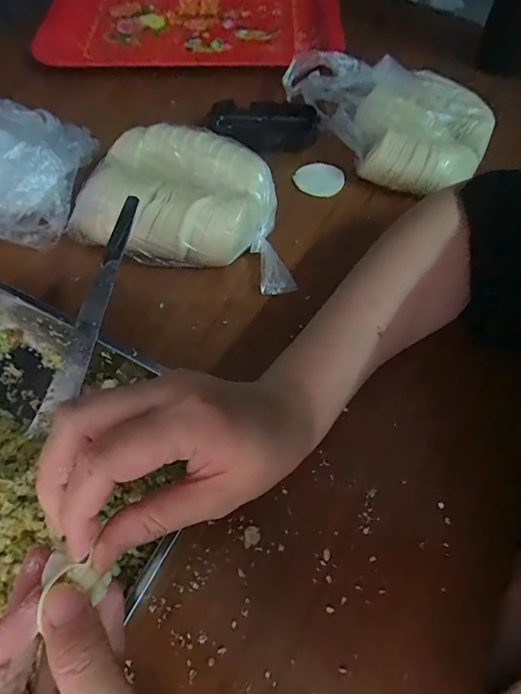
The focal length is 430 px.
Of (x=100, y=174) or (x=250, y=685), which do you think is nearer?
(x=250, y=685)

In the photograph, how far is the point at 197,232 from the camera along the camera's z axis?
0.334m

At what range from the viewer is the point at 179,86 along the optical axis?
1.677 feet

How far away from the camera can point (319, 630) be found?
0.803 ft

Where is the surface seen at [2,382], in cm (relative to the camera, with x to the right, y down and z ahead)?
(-19.1, 2.6, 31.9)

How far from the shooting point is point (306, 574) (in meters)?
0.259

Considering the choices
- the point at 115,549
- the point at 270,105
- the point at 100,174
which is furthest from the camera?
the point at 270,105

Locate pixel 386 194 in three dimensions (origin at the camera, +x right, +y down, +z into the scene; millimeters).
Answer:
(124, -150, 424)

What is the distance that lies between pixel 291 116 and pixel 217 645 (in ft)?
1.527

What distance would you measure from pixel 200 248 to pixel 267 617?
258 millimetres

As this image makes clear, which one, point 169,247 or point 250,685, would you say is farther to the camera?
point 169,247

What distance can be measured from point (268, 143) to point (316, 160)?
0.062m

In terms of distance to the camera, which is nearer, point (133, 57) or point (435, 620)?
point (435, 620)

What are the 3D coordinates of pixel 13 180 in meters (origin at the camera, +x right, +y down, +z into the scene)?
(-0.195, -0.132, 0.341)

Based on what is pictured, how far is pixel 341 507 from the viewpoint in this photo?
27.7 centimetres

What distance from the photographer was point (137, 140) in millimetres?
376

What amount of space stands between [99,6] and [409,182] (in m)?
0.548

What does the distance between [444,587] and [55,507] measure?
0.222m

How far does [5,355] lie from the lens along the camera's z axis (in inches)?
12.96

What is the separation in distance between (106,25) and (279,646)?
2.479ft

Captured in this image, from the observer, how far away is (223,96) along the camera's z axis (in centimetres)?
46.7

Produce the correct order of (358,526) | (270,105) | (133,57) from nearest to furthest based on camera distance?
(358,526), (270,105), (133,57)

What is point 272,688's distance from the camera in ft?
0.762
